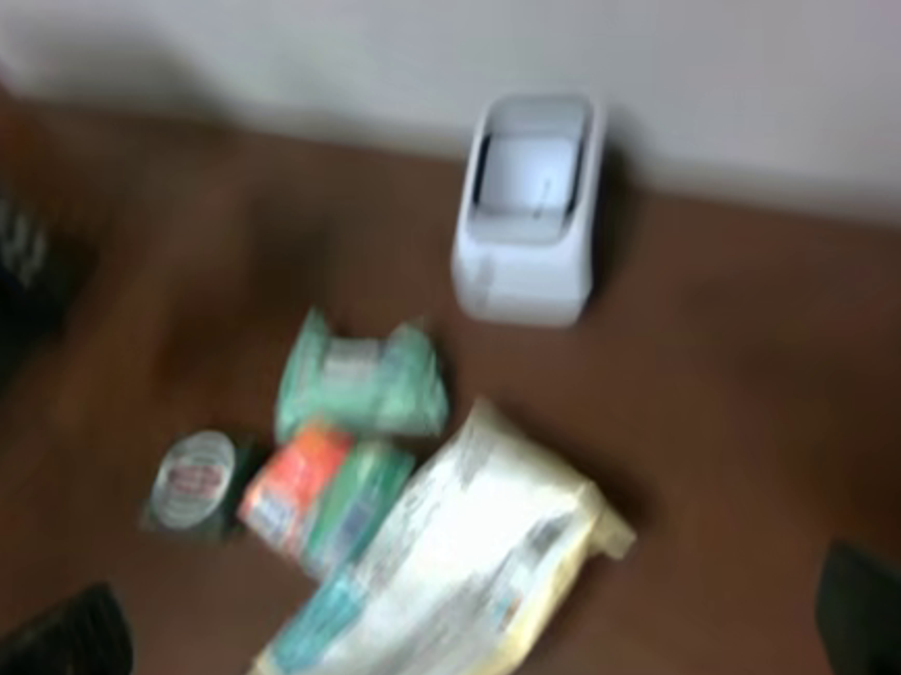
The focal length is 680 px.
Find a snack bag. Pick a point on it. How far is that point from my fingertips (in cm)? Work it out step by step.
Where the fingertips would meet: pixel (449, 618), depth ≈ 9.5 cm
Snack bag: pixel (447, 582), depth ≈ 36.2 cm
Ahead = object depth - fingertip depth = 36.2 - 9.5 = 26.7 cm
Right of the fingertips ≈ -0.2 cm
Down from the fingertips ≈ 7.9 cm
Distance = sqrt(ahead^2 + right^2 + down^2) = sqrt(26.7^2 + (-0.2)^2 + 7.9^2) = 27.8 cm
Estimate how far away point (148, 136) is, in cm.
71.8
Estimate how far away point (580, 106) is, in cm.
44.8
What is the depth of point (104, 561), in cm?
46.7
